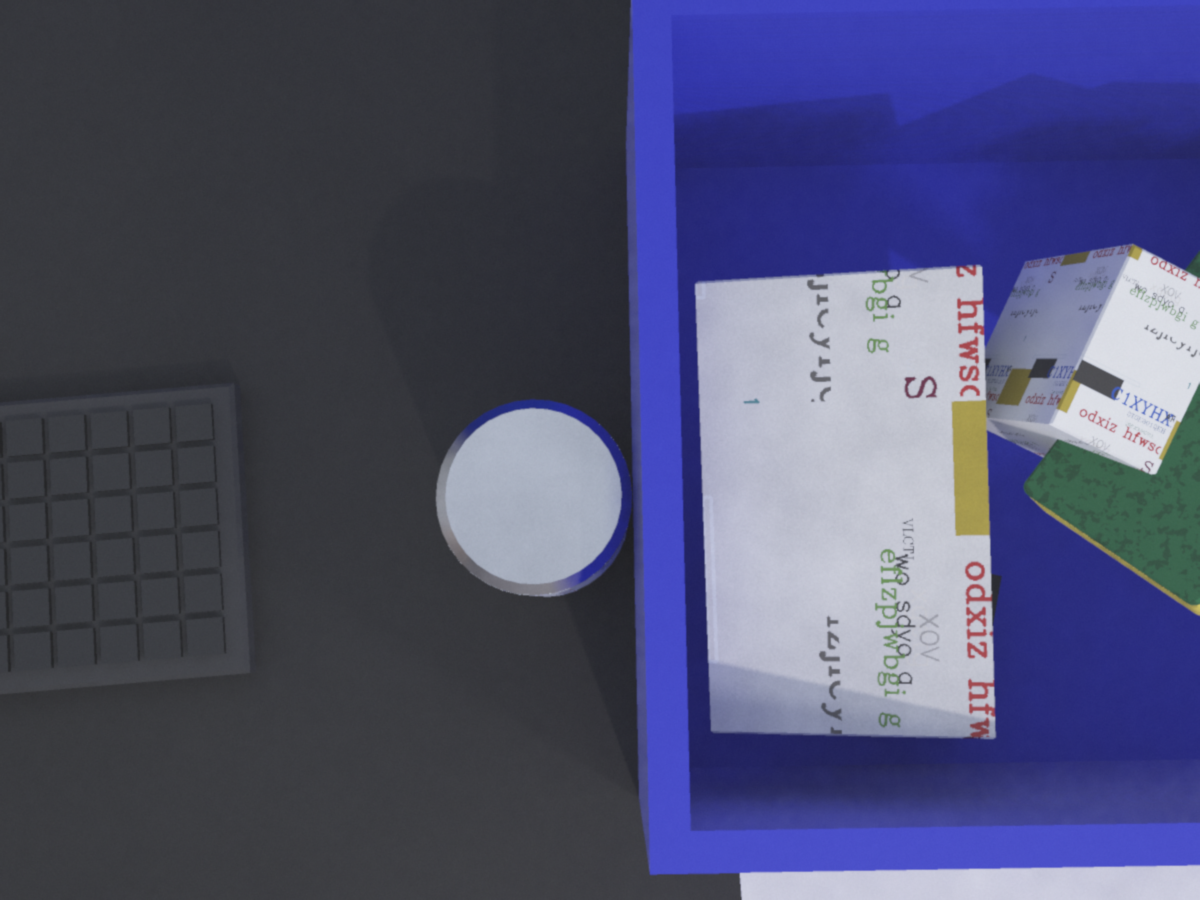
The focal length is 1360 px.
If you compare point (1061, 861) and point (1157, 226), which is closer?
point (1061, 861)

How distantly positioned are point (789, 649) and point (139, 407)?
315 mm

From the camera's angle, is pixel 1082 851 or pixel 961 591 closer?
pixel 1082 851

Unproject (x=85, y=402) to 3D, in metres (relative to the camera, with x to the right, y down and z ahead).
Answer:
(-0.231, -0.021, 0.613)

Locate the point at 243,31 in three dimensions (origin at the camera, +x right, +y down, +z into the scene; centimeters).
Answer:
(-16.9, -19.8, 64.6)

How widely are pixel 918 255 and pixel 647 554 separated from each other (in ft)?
0.84

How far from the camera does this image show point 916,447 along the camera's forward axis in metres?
0.47

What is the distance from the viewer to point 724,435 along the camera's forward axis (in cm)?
48.8

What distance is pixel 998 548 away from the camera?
0.61 meters

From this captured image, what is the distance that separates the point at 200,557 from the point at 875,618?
300mm

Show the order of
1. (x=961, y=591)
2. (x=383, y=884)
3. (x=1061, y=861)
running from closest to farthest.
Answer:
(x=1061, y=861), (x=961, y=591), (x=383, y=884)

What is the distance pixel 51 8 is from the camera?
648mm

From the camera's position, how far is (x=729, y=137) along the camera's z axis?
593 millimetres

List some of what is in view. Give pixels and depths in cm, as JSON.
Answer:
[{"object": "can", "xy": [535, 498], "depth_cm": 51.0}]

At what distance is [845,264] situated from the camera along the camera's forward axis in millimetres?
628

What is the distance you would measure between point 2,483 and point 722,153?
354mm

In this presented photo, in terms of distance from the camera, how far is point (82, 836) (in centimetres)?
60.5

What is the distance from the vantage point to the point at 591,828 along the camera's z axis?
1.981ft
